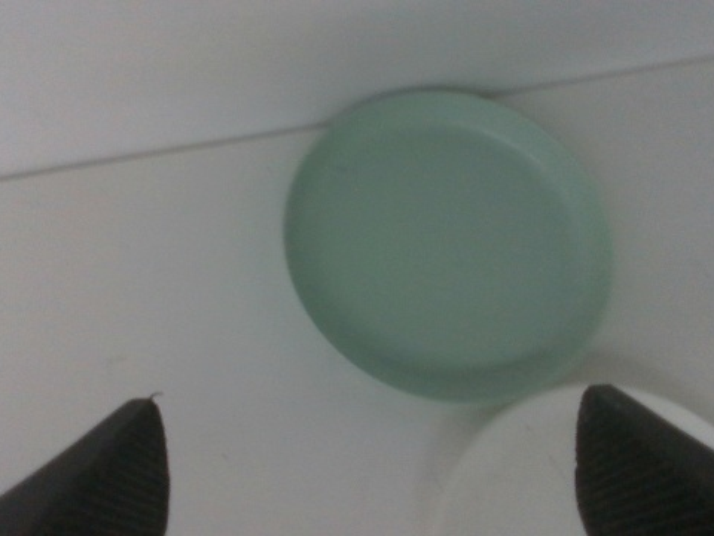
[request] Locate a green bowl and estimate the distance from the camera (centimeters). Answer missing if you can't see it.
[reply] x=446, y=241, 42.0 centimetres
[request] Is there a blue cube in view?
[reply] No.
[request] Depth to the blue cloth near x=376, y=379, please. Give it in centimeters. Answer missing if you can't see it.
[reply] missing
